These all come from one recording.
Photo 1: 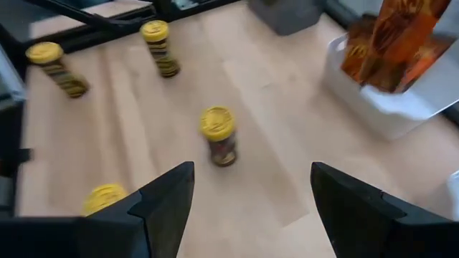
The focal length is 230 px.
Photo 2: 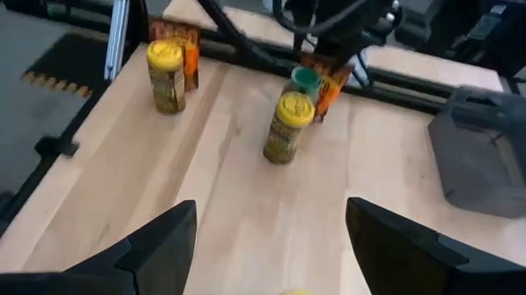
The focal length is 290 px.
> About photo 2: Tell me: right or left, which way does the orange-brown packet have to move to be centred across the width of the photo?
right
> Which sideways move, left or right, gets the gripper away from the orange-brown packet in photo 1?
left
